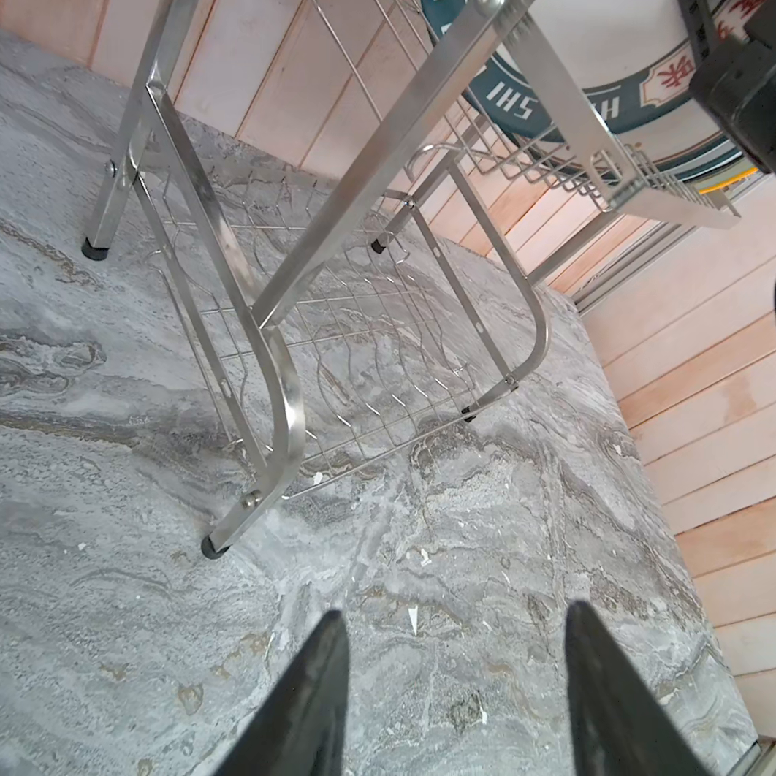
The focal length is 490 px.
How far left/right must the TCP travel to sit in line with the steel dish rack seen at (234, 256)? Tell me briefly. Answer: That's 11.8 cm left.
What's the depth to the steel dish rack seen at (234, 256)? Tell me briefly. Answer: It's roughly 25.8 cm from the lens.
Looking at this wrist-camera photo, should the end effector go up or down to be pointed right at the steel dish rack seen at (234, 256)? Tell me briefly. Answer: Shift up, then it points at the steel dish rack seen at (234, 256).
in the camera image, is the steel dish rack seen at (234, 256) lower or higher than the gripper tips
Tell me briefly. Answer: The steel dish rack seen at (234, 256) is higher in the camera image.
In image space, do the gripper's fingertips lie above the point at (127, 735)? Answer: Yes.
